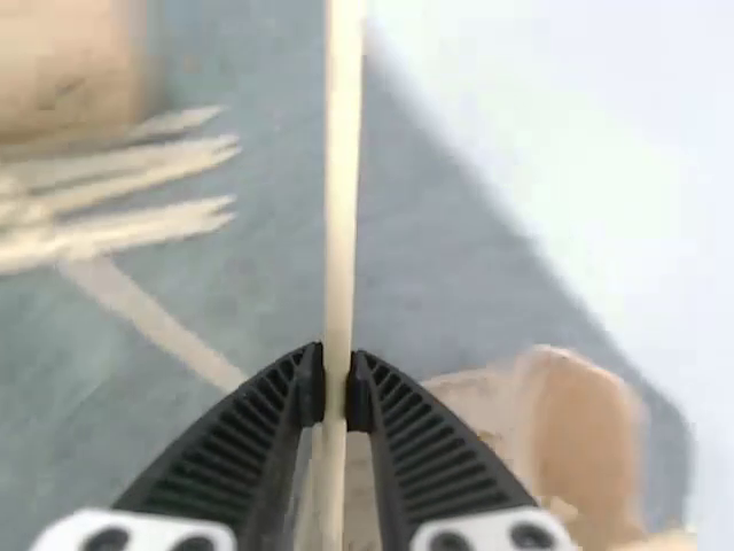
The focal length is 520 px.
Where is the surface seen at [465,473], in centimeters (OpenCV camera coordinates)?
(1.5, 3.4, 9.0)

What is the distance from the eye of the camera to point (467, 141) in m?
0.471

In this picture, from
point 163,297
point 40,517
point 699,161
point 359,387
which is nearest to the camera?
point 359,387

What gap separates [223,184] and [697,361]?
495 mm

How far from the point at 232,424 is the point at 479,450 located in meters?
0.047

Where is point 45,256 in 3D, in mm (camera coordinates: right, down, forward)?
(-162, -9, 252)

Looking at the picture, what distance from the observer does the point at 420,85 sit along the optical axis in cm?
45.5

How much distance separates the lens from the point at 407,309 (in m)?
0.385

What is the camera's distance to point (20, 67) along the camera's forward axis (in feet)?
0.692

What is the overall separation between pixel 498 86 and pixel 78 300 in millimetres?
347

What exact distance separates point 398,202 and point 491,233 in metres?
0.107

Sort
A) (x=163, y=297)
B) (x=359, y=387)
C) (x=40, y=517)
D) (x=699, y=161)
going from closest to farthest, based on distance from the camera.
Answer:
(x=359, y=387)
(x=40, y=517)
(x=163, y=297)
(x=699, y=161)

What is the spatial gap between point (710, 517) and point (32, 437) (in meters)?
0.599

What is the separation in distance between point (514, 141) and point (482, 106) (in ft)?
0.139

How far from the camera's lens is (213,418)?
0.321 ft

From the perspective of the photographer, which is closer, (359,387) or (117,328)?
(359,387)

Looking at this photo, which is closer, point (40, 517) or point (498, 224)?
point (40, 517)

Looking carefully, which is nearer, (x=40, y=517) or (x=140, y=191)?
(x=40, y=517)

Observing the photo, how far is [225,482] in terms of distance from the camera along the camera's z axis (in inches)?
3.35

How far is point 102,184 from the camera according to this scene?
0.914ft

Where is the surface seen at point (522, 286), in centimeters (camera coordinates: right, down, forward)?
(13.3, 1.0, 47.6)

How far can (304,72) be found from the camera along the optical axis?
15.24 inches

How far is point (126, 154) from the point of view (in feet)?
0.955
